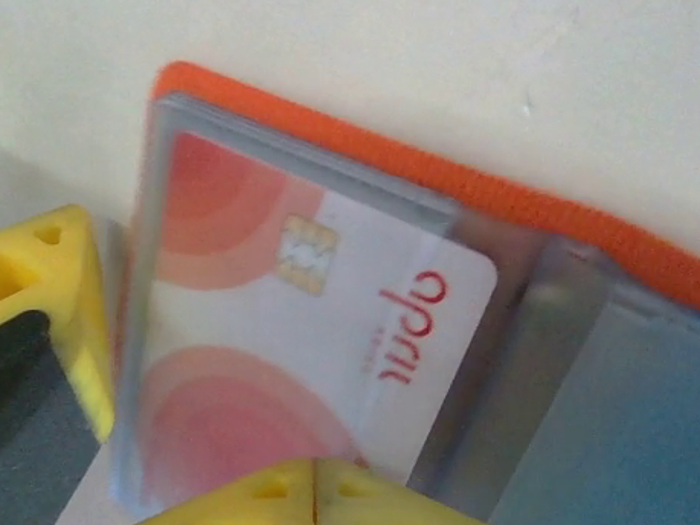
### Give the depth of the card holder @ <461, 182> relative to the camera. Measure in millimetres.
approx. 87 mm

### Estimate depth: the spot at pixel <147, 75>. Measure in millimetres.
approx. 105 mm

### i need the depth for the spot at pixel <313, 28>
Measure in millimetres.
approx. 90 mm

